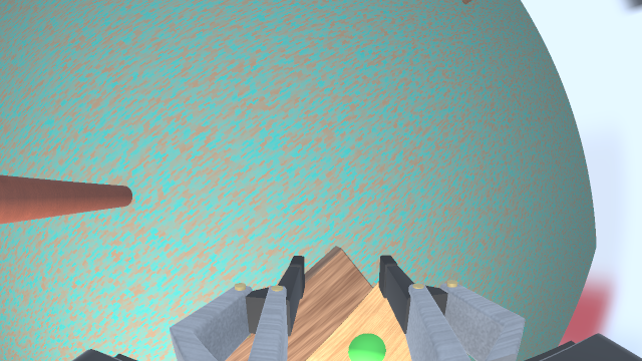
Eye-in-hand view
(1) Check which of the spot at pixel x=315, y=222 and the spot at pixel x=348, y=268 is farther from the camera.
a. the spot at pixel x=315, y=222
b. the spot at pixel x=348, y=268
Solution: a. the spot at pixel x=315, y=222
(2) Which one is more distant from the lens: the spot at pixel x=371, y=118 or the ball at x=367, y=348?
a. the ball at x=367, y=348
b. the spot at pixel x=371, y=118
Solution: b. the spot at pixel x=371, y=118
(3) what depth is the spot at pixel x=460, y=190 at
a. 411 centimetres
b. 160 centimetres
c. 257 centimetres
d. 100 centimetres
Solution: b. 160 centimetres
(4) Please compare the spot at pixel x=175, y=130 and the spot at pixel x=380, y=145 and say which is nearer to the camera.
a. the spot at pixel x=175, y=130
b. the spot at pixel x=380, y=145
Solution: a. the spot at pixel x=175, y=130
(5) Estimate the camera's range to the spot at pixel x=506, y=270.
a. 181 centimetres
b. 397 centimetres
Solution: a. 181 centimetres
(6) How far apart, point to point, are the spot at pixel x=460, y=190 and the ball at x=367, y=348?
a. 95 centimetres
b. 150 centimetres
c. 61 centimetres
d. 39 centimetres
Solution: b. 150 centimetres
